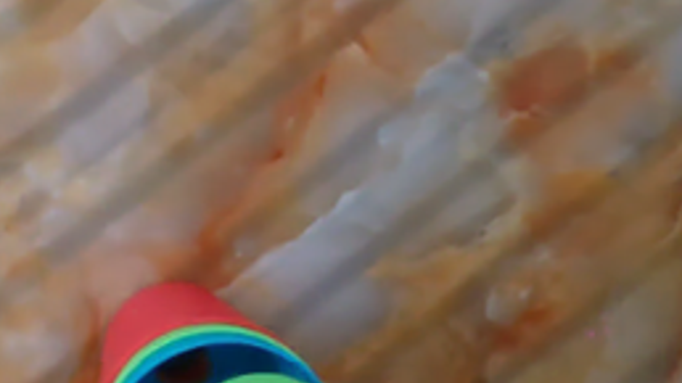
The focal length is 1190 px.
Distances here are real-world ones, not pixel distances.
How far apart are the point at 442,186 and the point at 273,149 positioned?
0.233 feet

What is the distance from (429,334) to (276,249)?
0.245ft

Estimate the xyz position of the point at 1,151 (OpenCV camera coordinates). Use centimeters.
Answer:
(-12.6, -1.5, 43.4)

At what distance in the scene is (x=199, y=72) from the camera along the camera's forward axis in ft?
1.48

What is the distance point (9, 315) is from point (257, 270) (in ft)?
0.32

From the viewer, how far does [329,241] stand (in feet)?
1.56

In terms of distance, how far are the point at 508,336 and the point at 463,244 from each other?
0.148 feet

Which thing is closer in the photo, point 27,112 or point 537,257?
point 27,112

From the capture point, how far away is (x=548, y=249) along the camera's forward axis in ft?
1.64

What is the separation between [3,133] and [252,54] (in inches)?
3.87

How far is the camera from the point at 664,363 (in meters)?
0.52

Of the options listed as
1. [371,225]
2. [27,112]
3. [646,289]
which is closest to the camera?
[27,112]

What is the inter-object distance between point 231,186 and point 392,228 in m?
0.07

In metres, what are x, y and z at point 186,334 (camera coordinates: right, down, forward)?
(-0.046, 0.043, 0.354)

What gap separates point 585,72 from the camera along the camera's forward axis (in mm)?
492

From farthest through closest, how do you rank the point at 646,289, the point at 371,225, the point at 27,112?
the point at 646,289 → the point at 371,225 → the point at 27,112

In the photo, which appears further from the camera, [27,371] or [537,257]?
[537,257]

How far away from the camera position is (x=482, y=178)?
48.8cm

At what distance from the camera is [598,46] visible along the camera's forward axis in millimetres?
491

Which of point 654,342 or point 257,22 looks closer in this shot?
point 257,22

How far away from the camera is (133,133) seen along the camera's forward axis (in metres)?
0.45

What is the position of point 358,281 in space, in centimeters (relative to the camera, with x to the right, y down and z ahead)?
(0.7, 3.6, 48.1)

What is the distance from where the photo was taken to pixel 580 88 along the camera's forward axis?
49.2cm
